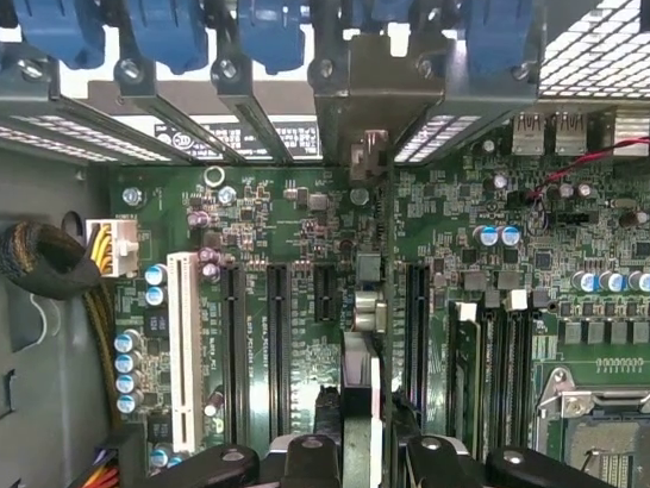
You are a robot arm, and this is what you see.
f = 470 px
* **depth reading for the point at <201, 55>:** 9.2cm
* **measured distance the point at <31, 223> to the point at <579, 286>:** 22.0cm
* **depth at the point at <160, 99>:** 10.5cm
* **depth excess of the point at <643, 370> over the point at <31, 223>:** 5.0cm
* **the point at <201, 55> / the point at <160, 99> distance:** 1.9cm
